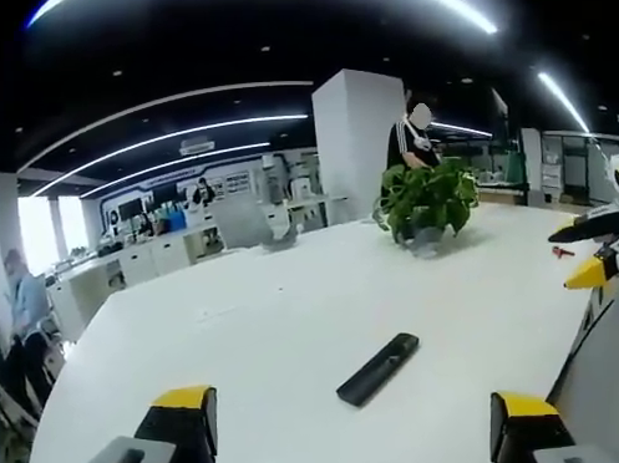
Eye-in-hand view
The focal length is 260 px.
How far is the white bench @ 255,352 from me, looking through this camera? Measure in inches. roughly 15.8 inches
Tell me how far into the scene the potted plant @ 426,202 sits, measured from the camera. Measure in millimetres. roughly 753 millimetres
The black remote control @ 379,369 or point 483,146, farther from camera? point 483,146
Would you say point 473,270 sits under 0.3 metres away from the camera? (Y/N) N
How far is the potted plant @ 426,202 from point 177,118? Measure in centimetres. roughly 422.7 centimetres
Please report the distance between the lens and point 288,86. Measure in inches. roughly 135.6 inches
